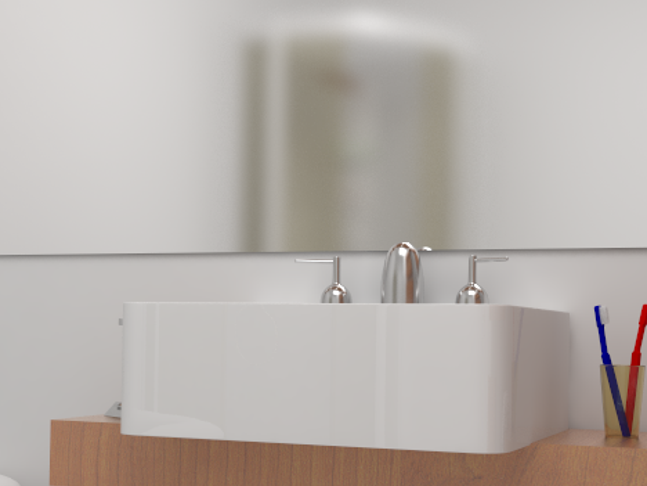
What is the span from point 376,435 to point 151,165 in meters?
1.02

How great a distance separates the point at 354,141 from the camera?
8.07 ft

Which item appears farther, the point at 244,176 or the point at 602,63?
the point at 244,176

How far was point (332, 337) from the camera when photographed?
1870 mm

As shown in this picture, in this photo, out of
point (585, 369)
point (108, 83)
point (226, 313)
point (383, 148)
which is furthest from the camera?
point (108, 83)

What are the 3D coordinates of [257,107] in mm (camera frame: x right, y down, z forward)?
(-136, -278, 2543)

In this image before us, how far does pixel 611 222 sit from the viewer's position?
226cm

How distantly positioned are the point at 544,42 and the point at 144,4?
0.87 meters

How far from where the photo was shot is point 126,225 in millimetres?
2638

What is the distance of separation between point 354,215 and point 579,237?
0.45 metres

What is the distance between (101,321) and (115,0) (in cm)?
70

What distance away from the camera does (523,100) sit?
2.34 m

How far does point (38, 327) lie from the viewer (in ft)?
8.90

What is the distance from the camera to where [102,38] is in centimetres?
269

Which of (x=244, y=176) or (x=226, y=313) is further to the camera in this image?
(x=244, y=176)

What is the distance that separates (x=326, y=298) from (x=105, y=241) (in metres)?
0.57

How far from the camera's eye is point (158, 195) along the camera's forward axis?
8.58 feet

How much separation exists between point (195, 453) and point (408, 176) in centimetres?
69

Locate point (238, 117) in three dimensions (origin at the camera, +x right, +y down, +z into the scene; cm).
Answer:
(-18, -26, 256)

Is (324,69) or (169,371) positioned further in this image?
(324,69)

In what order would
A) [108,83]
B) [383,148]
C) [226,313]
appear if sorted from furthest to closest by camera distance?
[108,83] > [383,148] > [226,313]

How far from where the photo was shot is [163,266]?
2606 mm

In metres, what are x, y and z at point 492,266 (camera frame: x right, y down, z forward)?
(0.32, 0.05, 2.35)
